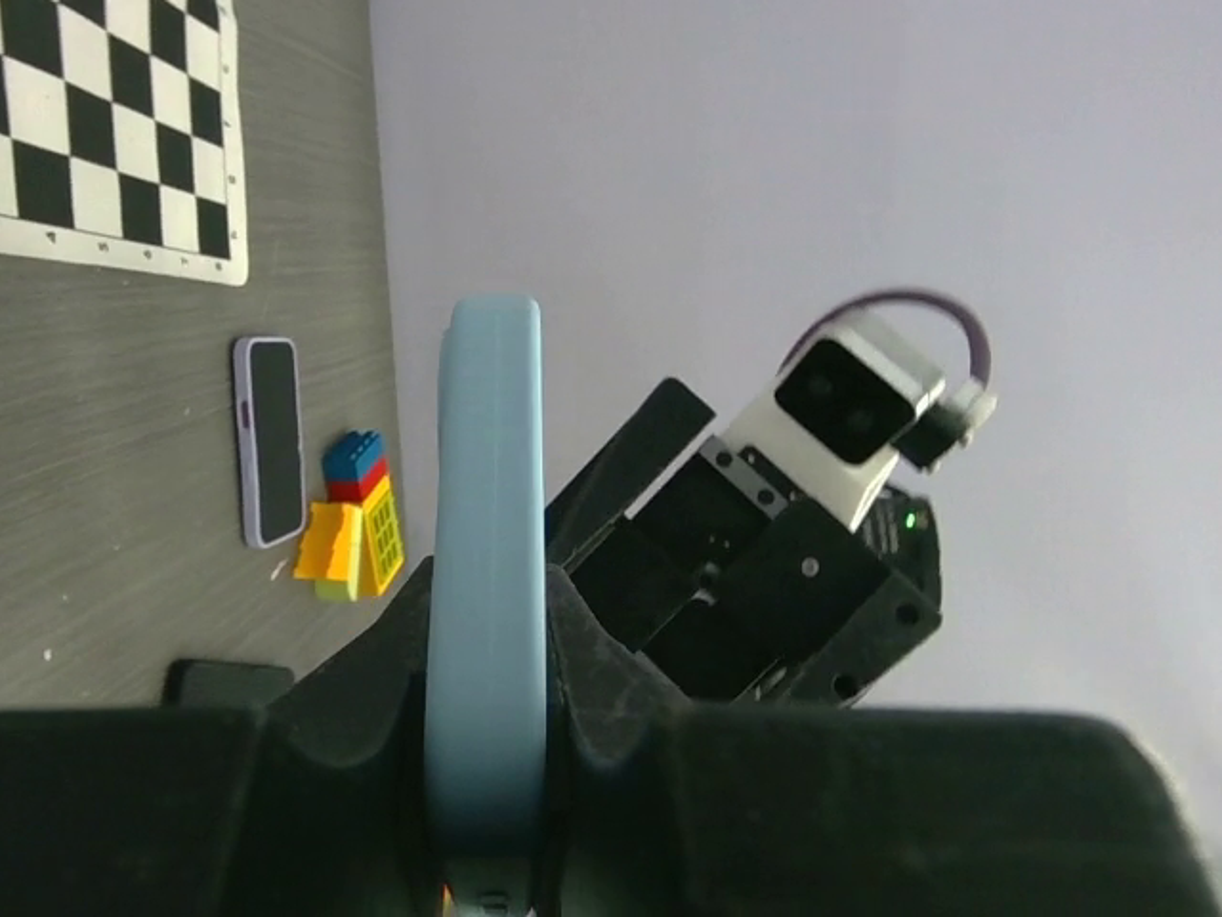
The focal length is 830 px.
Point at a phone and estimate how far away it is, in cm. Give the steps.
Pixel: (260, 354)
Opposite edges: (261, 336), (276, 544)
Apparent span = √((276 − 261)² + (544 − 336)²) = 209 px
True span ≈ 15.3 cm
Depth = focal length × true span / apparent span = 830 × 15.3 / 209 = 60.8 cm
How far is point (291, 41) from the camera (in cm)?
65.1
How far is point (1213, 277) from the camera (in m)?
0.732
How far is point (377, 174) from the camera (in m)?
0.830
